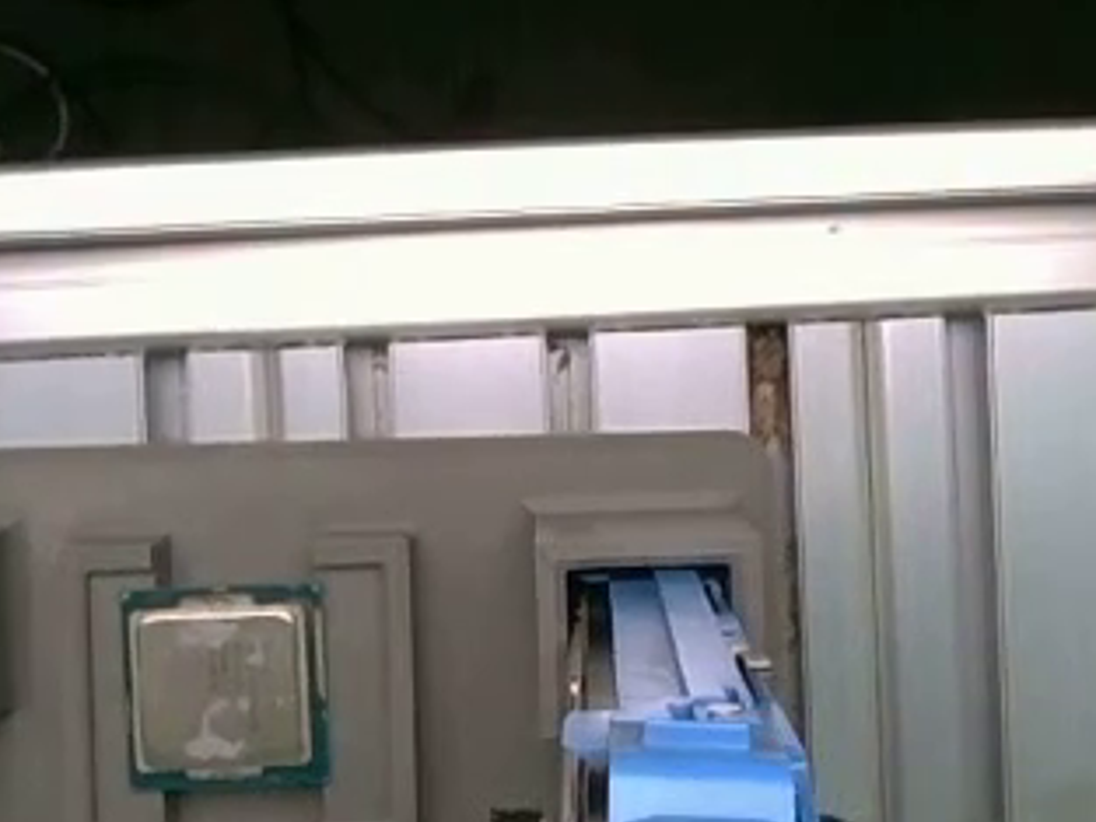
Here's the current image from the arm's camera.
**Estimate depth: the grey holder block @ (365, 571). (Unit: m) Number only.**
0.26

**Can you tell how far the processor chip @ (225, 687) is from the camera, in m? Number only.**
0.25

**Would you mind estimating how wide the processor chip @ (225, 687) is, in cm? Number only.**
3

